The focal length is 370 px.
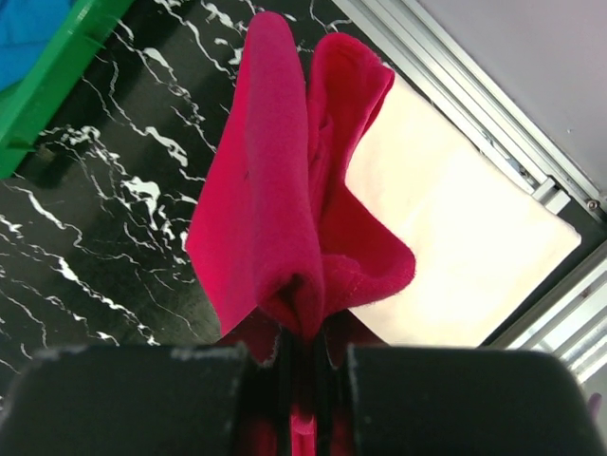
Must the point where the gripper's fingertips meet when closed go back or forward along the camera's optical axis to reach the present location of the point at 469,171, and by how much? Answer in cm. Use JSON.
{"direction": "forward", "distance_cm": 17.5}

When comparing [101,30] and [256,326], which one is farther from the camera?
[101,30]

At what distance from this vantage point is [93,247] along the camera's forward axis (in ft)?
1.28

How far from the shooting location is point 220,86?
0.36 meters

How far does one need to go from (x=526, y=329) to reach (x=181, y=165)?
1.308 ft

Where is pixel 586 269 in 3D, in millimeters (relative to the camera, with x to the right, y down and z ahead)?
(293, 39, 385)

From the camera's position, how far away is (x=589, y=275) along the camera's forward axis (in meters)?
0.38

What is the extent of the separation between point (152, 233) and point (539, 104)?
410 millimetres

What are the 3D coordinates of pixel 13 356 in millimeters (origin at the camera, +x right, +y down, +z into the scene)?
(-332, 141, 415)

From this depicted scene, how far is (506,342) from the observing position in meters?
0.40

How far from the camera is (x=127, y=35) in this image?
35.3 cm

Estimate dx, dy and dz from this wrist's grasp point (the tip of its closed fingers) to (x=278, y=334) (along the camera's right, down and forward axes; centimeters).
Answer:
(-0.5, 0.4, -6.3)

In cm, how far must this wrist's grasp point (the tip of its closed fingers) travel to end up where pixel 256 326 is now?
5.9

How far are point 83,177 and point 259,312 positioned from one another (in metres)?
0.36

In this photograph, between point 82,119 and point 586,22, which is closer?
point 586,22

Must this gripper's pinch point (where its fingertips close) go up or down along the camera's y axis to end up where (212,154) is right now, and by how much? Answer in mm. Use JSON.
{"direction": "up", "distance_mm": 97}

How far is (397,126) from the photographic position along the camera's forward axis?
12.47 inches

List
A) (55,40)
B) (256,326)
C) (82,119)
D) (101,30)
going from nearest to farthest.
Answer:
(256,326), (55,40), (101,30), (82,119)

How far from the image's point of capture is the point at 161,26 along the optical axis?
0.35 m

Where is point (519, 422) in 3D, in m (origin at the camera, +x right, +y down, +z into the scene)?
(0.017, 0.015, 0.030)

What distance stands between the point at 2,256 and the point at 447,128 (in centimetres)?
47.0

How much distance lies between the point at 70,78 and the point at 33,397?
0.41 metres

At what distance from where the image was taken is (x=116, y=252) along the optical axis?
39.1cm

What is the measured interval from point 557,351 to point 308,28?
373 millimetres

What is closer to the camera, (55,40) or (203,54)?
(55,40)

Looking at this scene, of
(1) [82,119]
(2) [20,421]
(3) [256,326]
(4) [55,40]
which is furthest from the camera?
(1) [82,119]

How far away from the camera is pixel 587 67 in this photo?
27.6cm
